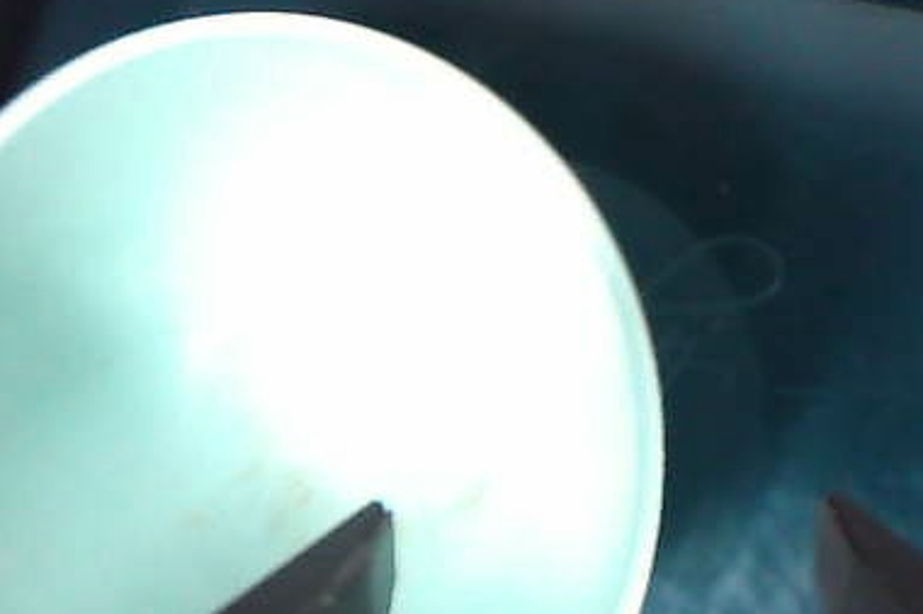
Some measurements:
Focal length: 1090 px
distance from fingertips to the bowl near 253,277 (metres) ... 0.10
